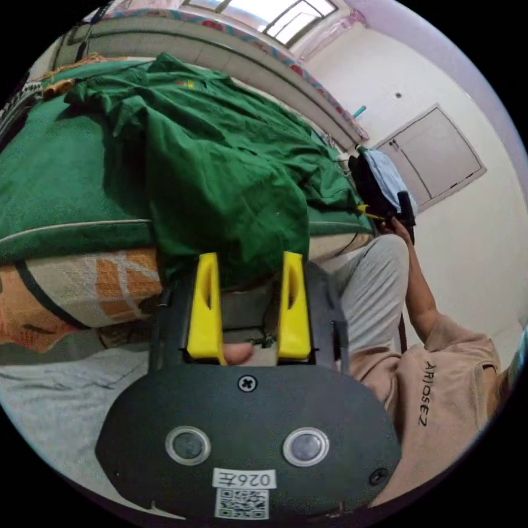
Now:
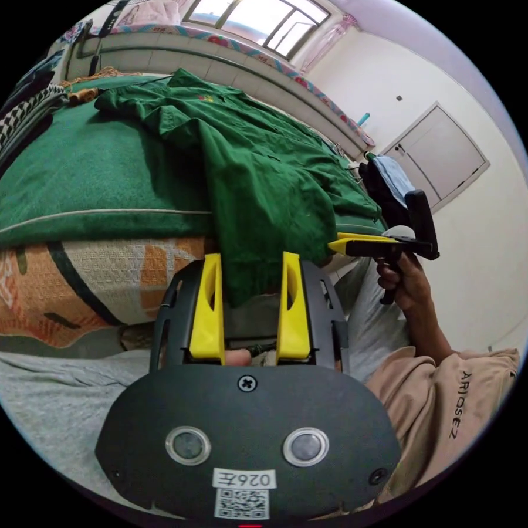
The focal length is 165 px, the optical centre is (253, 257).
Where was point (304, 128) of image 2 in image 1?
[293, 116]
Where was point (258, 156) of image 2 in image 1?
[221, 151]
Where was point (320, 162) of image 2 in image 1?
[304, 153]
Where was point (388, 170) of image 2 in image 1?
[378, 165]
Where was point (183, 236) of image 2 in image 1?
[132, 248]
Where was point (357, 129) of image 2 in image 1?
[352, 121]
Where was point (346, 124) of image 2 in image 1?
[341, 115]
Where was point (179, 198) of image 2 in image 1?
[128, 205]
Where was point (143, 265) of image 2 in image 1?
[97, 278]
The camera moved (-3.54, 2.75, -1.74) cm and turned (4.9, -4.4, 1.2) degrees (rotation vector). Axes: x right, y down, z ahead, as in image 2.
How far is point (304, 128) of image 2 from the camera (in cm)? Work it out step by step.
Same point in image 1: (293, 116)
Lens distortion: too large to triangulate
Estimated depth ≈ 67.2 cm
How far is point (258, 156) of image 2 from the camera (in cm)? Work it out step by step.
Same point in image 1: (221, 151)
Lens distortion: too large to triangulate
Estimated depth ≈ 20.9 cm
